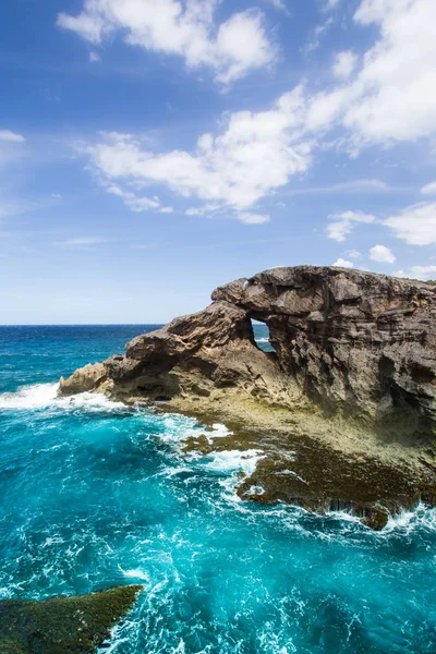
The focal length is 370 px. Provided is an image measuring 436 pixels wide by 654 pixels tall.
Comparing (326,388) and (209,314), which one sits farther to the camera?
(209,314)

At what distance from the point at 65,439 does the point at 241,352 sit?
18.4 metres

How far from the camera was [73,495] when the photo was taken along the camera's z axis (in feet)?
74.2

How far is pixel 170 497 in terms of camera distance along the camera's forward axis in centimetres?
2216

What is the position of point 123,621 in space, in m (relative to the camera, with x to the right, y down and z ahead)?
(-3.57, 11.17, 14.06)

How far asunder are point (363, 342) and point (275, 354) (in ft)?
41.6

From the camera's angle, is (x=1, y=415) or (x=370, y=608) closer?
(x=370, y=608)

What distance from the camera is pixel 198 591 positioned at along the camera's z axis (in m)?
15.5

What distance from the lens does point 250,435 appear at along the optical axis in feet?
98.4

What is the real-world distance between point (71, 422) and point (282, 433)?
65.8ft

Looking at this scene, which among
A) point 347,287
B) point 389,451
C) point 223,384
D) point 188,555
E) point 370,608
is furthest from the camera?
point 223,384

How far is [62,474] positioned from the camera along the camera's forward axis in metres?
25.3

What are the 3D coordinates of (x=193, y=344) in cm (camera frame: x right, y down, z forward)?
(-246, 180, 3725)

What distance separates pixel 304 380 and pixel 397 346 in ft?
32.2

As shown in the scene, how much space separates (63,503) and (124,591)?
335 inches

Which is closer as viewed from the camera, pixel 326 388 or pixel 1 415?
pixel 326 388

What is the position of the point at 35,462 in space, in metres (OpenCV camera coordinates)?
(-13.32, 9.90, 27.08)

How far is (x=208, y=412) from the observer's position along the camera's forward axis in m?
35.7

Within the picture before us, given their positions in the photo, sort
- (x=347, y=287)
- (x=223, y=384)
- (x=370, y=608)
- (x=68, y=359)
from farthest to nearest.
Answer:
(x=68, y=359) > (x=223, y=384) > (x=347, y=287) > (x=370, y=608)

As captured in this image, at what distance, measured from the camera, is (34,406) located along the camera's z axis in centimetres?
4119

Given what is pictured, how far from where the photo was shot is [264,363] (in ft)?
126

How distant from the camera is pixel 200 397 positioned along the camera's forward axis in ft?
125

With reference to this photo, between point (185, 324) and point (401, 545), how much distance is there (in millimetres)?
25111
